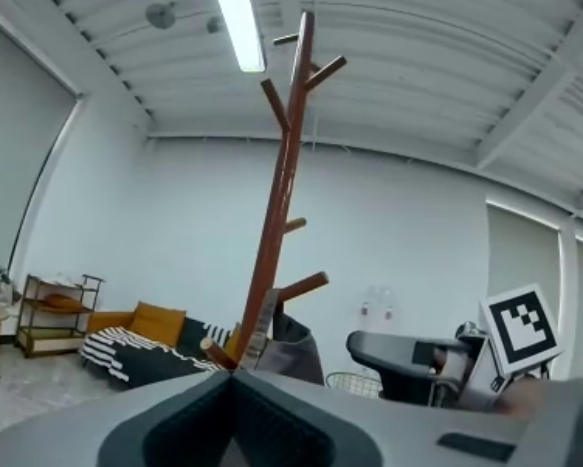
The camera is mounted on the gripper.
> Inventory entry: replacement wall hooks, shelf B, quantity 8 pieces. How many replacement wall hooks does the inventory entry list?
The entry lists 8 pieces.
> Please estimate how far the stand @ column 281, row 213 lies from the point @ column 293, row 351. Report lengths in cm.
20 cm
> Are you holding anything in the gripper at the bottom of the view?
I can't see anything clearly held between the dark fingers.
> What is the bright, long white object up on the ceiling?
A ceiling light
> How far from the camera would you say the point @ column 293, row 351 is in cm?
26 cm
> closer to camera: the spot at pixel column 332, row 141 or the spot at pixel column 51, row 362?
the spot at pixel column 51, row 362
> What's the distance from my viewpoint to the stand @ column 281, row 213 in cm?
36 cm
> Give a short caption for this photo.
Wooden coat stand in a white-walled room
